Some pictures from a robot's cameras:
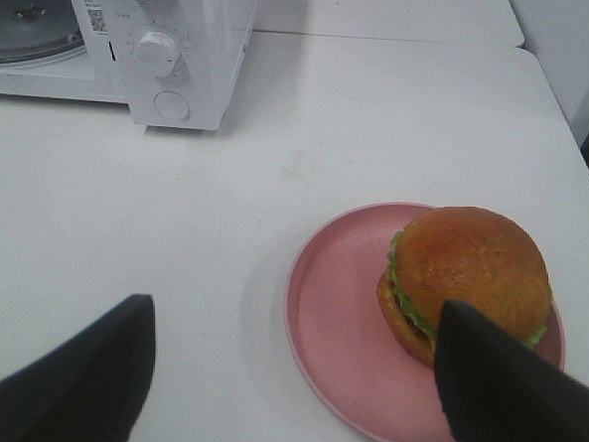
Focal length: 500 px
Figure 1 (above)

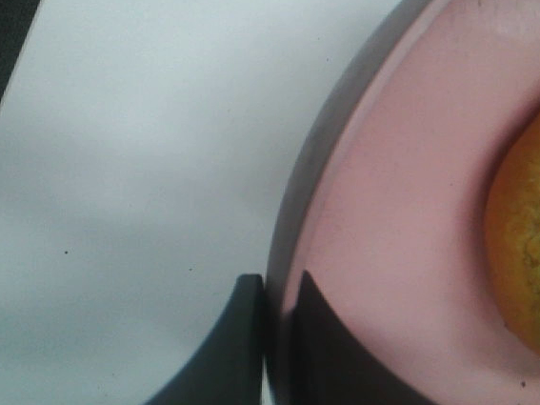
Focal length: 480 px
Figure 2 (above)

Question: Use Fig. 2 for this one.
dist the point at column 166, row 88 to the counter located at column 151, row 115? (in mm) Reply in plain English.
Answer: It comes to 14 mm.

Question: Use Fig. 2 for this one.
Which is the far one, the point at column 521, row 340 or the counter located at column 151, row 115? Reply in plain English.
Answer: The more distant is the counter located at column 151, row 115.

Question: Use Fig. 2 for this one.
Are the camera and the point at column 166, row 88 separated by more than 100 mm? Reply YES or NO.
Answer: YES

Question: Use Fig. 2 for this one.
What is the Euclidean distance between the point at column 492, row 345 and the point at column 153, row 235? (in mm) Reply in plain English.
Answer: My estimate is 149 mm.

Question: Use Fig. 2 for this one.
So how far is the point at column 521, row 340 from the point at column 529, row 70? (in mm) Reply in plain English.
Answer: roughly 75 mm

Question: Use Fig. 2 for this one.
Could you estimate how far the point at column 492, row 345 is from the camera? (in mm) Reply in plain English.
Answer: About 148 mm.

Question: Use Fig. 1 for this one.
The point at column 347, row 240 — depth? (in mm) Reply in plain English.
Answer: 424 mm or so.

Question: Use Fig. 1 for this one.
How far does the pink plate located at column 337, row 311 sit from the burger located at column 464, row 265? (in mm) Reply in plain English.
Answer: About 118 mm, straight-line.

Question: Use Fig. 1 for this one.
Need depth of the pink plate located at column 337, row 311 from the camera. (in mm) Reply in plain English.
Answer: Looks like 386 mm.

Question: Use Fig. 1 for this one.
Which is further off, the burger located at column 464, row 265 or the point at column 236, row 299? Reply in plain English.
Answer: The point at column 236, row 299 is deeper.

